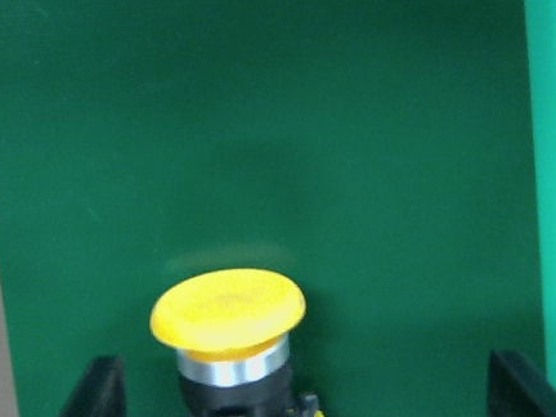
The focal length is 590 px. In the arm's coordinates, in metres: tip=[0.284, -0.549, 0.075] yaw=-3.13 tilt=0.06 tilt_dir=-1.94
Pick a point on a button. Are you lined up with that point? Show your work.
Button: at (228, 310)
Spot straight below the gripper: (302, 365)
Gap right in the image ~ -0.020 m
Gap up in the image ~ 0.020 m
Image right, in the arm's axes = (cos(yaw), sin(yaw)) = (cos(-3.13), sin(-3.13)) = (-1.000, -0.012)
Image up, in the arm's axes = (-sin(yaw), cos(yaw)) = (0.012, -1.000)
Move = gap right * image right + gap up * image up = -0.020 * (-1.000, -0.012) + 0.020 * (0.012, -1.000) = (0.020, -0.020) m
Target = tip + move = (0.284, -0.549) + (0.020, -0.020) = (0.304, -0.569) m
Distance to move = sqrt(0.020**2 + (-0.020)**2) = 0.028 m
Lined up (within 0.02 m)? 0.028 >= 0.02, so no
